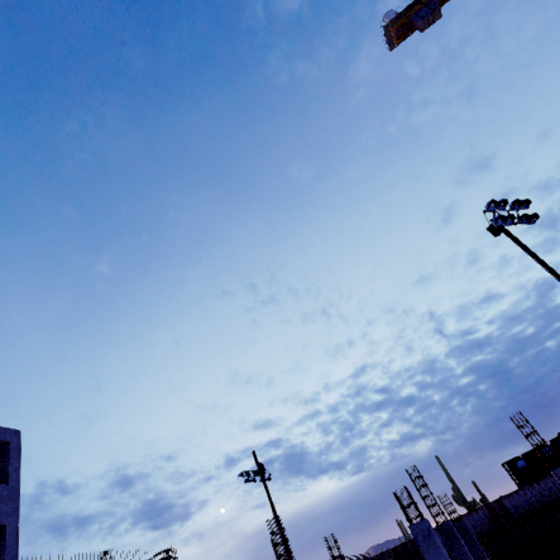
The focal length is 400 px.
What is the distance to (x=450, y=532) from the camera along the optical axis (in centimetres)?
1652

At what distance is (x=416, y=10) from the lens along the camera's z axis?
1998 inches

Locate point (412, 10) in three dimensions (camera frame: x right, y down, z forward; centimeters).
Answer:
(1488, -3082, 5095)

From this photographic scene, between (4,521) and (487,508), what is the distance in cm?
3978

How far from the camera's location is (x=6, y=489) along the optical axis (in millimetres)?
17251

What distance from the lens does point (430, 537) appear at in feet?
41.5

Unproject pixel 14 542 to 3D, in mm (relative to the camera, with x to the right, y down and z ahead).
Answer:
(-11818, 11689, 16119)

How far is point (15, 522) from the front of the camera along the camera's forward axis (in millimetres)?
16687

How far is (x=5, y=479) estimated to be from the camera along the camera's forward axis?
17709 millimetres

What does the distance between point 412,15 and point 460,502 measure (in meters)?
57.3

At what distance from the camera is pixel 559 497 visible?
3636 centimetres

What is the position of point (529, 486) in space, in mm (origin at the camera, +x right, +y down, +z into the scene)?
(22436, 19102, 37639)

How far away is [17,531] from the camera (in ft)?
54.2

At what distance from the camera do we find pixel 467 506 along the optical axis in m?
47.8
